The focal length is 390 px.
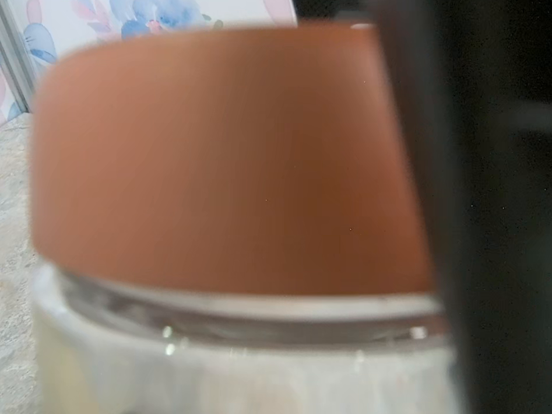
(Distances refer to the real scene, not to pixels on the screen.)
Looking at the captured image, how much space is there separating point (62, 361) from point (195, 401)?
0.101ft

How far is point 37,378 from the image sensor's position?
329mm

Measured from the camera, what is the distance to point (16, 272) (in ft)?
1.37

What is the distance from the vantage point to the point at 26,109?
0.72m

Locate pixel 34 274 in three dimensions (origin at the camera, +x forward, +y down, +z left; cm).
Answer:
(41.3, 6.5, 24.7)

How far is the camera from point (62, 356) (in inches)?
2.91

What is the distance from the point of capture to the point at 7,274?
41.3 centimetres

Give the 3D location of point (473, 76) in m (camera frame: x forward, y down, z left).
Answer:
(0.033, -0.010, -0.017)

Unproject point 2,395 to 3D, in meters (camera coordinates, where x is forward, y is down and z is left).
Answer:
(0.317, 0.140, 0.216)

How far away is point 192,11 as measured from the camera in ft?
1.85

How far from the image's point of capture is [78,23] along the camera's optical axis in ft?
2.07

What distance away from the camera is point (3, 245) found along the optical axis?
447 mm

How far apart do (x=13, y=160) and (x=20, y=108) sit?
19.0 cm

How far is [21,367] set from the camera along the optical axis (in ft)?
1.10
